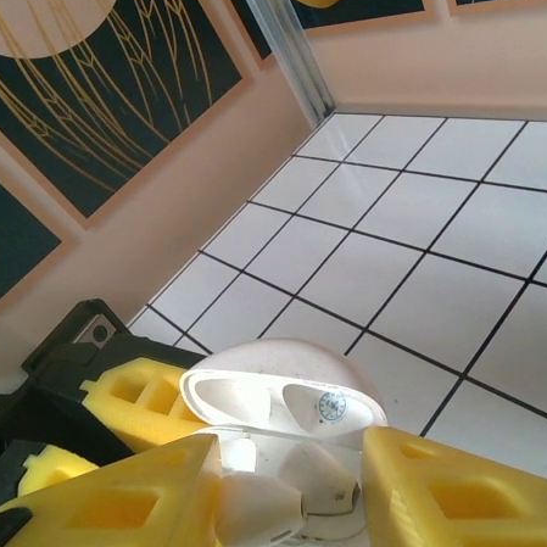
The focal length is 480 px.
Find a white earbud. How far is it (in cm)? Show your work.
Location: (260, 508)
Edge pixels: (218, 509), (304, 523)
Size in pixels = sqrt((304 - 218)**2 + (523 - 509)**2) = 87 px
Real size ~ 1.6 cm
Depth = focal length * real size / size in pixels = 480 * 1.6 / 87 = 8.8 cm
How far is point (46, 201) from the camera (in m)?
0.598
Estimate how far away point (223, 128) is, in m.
0.719
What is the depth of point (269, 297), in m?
0.529
